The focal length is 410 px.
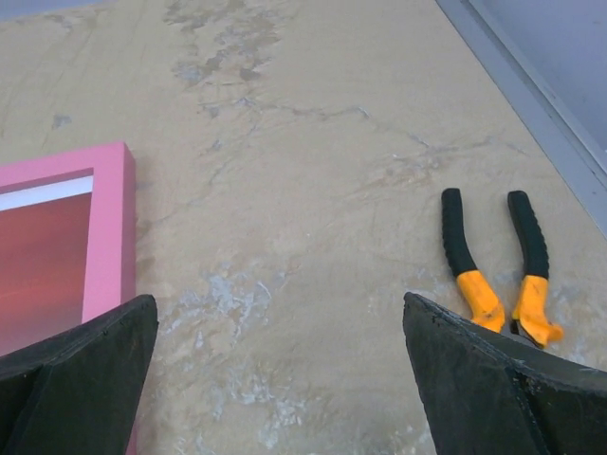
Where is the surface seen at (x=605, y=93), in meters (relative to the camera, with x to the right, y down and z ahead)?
(0.223, -0.099, 0.314)

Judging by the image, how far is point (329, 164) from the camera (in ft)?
0.917

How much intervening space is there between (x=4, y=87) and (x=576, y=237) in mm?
447

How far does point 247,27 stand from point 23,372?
366mm

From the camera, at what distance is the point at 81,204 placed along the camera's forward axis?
264 mm

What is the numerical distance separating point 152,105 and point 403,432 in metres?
0.285

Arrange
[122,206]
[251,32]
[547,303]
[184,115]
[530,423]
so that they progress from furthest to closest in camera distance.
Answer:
[251,32]
[184,115]
[122,206]
[547,303]
[530,423]

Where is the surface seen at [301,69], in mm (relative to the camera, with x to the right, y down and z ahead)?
(-2, -128, 336)

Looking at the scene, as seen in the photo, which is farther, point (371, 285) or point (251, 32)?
point (251, 32)

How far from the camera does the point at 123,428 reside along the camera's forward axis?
11.3 cm

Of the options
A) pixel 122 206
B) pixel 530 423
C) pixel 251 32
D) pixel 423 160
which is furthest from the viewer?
pixel 251 32

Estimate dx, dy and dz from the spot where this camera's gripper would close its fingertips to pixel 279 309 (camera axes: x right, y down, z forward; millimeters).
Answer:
(-5, 17, 77)

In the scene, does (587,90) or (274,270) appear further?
(587,90)

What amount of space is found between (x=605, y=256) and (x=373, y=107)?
0.570 ft

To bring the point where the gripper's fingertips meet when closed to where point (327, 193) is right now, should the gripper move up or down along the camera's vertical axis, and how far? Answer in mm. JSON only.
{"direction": "up", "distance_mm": 50}

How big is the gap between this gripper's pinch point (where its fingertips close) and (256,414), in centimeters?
7.9

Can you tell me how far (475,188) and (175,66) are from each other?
25.8 centimetres

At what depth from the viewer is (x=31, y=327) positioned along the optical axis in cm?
22.2

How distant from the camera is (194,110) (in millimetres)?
316

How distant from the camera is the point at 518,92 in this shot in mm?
333

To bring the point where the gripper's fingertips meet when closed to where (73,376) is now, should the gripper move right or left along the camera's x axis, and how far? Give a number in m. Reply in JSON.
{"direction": "left", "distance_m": 0.041}

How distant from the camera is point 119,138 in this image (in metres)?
0.303

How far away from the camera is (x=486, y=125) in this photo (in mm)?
294

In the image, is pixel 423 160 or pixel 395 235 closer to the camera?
pixel 395 235

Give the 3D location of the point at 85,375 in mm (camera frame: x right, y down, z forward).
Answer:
(-50, 34, 91)

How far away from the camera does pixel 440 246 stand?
0.242 metres
